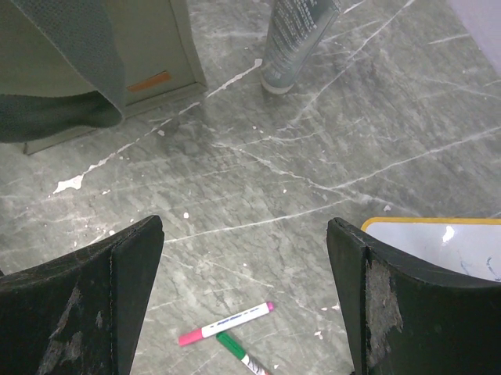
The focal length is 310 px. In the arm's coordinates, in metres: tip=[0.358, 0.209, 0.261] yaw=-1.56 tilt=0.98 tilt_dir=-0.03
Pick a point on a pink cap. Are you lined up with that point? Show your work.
Pink cap: pixel (186, 339)
Where the gripper would land if lowered straight down: (241, 216)
Error right in the image ≈ -0.067 m
Error up in the image ≈ -0.150 m
Image right, in the arm's axes = (cos(yaw), sin(yaw)) = (cos(-1.56), sin(-1.56)) = (0.011, -1.000)
Image up, in the arm's axes = (-sin(yaw), cos(yaw)) = (1.000, 0.011)
Move = error right × image right + error up × image up = -0.067 × (0.011, -1.000) + (-0.150) × (1.000, 0.011) = (-0.151, 0.065) m
New position = tip + move = (0.358, 0.209) + (-0.151, 0.065) = (0.207, 0.274) m
Distance to move = √((-0.151)² + 0.065²) = 0.164 m
Lined up (within 0.02 m)? 0.164 ≥ 0.02, so no
